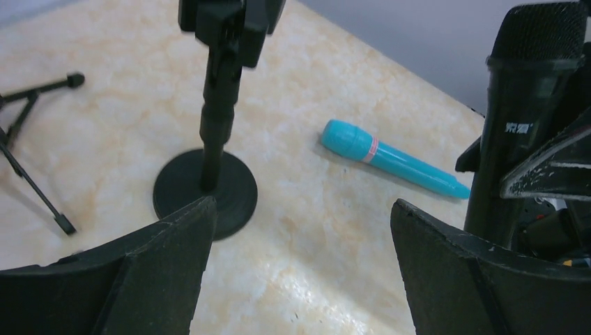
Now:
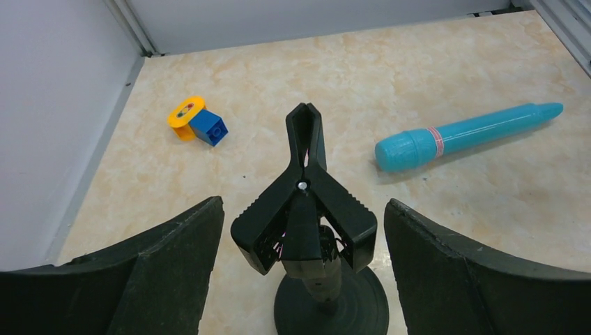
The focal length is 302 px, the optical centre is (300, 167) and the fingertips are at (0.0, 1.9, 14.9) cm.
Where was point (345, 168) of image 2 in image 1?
[296, 123]
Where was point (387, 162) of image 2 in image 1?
[327, 135]
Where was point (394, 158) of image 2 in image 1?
[334, 136]
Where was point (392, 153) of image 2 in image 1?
[334, 132]
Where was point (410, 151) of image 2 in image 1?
[348, 140]
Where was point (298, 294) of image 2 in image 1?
[191, 166]
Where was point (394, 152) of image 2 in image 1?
[337, 133]
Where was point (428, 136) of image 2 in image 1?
[369, 141]
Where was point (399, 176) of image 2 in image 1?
[329, 155]
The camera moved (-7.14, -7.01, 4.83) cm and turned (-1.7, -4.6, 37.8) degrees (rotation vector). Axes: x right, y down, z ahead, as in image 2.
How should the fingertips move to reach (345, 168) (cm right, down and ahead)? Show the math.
Match in image 1: (296, 123)
Lens distortion: small
Without the rotation = (296, 123) rotated by (1.7, 4.6, -37.8) degrees = (289, 119)
Shift in x = 289 - 345 = -56 px
Pixels from centre = 289 - 300 = -11 px
Depth = (focal length * move right - pixels from centre * move ahead) / shift = (302 * (-7.14) - (-11) * 4.83) / (-56) = (-2156.28 - (-53.13)) / (-56) = -2103.15 / (-56) = 37.6 cm
Right of the camera = (x - centre x) * depth / focal length = (345 - 300) * 37.6 / 302 = 5.6 cm
Down from the camera = (y - centre y) * depth / focal length = (168 - 167) * 37.6 / 302 = 0.1 cm
Offset = (right, down, depth) - fingertips = (5.6, 0.1, 37.6) - (0.0, 1.9, 14.9) = (5.6, -1.8, 22.7) cm
Between the fingers? no
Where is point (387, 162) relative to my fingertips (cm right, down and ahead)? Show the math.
Match in image 1: (327, 135)
Lens distortion: small
Without the rotation = (327, 135) rotated by (1.7, 4.6, -37.8) degrees = (322, 109)
Shift in x = 322 - 387 = -65 px
Pixels from centre = 322 - 300 = 22 px
Depth = (focal length * move right - pixels from centre * move ahead) / shift = (302 * (-7.14) - 22 * 4.83) / (-65) = (-2156.28 - 106.26) / (-65) = -2262.54 / (-65) = 34.8 cm
Right of the camera = (x - centre x) * depth / focal length = (387 - 300) * 34.8 / 302 = 10.0 cm
Down from the camera = (y - centre y) * depth / focal length = (162 - 167) * 34.8 / 302 = -0.6 cm
Offset = (right, down, depth) - fingertips = (10.0, -0.6, 34.8) - (0.0, 1.9, 14.9) = (10.0, -2.5, 19.9) cm
Between the fingers? no
